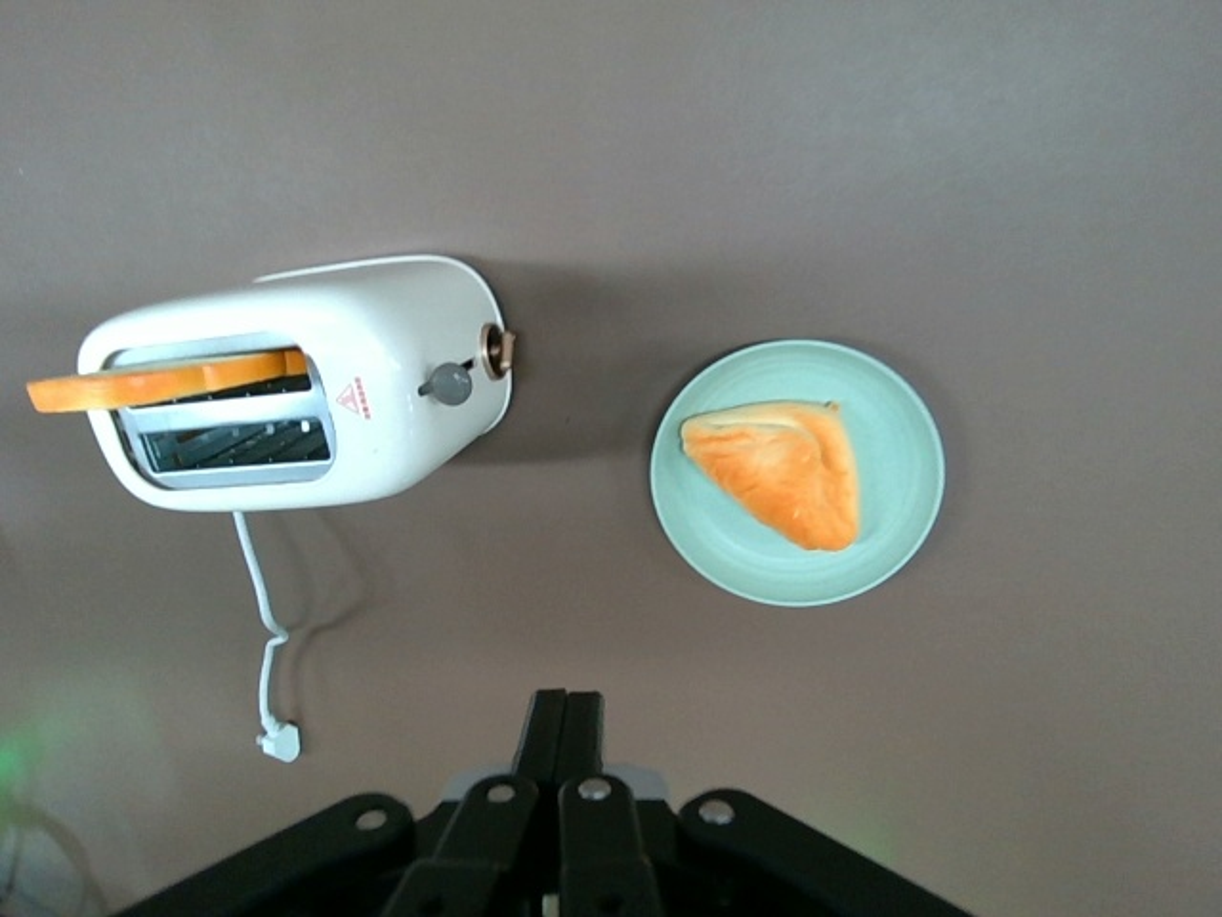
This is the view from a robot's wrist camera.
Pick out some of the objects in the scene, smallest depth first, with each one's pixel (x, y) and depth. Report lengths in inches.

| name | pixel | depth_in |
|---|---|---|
| orange bread slice | [146, 383] | 13.9 |
| white toaster | [407, 363] | 15.9 |
| orange bread slice | [791, 465] | 19.2 |
| light blue plate | [898, 446] | 19.9 |

